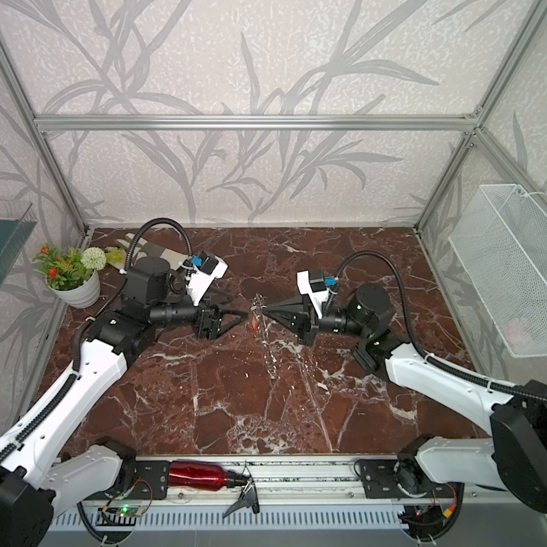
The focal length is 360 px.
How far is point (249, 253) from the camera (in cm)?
117.1
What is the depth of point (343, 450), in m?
0.79
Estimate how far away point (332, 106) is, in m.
0.97
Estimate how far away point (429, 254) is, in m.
1.23
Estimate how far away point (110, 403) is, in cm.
86.2
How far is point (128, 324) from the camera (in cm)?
54.5
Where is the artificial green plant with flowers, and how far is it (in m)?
(67, 268), 0.884 m
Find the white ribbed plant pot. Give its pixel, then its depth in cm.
(82, 296), 97.4 cm
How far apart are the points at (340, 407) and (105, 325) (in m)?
0.60
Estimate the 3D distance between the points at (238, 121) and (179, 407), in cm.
75.4
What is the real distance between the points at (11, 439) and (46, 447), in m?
0.04
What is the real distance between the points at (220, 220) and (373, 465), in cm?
84.2
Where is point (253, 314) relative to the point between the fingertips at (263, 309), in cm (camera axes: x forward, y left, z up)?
0.6, 1.9, -1.1
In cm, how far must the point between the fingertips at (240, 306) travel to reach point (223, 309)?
8.3
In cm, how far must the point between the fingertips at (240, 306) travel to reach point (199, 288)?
11.1
